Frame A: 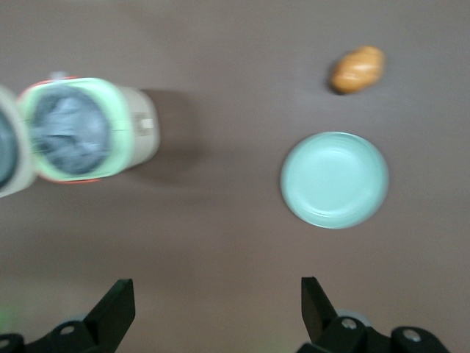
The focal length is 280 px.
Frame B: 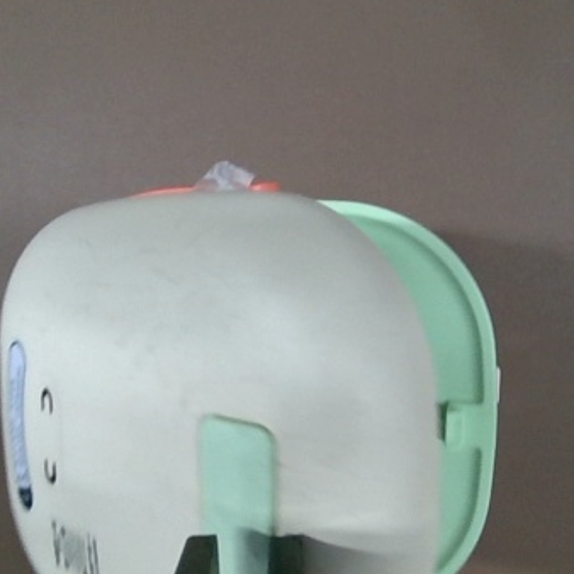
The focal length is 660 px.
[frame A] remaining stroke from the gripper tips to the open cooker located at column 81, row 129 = 0.300 meters
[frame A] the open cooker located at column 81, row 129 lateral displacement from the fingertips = 0.239 meters left
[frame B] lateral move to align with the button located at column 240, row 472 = 0.002 meters left
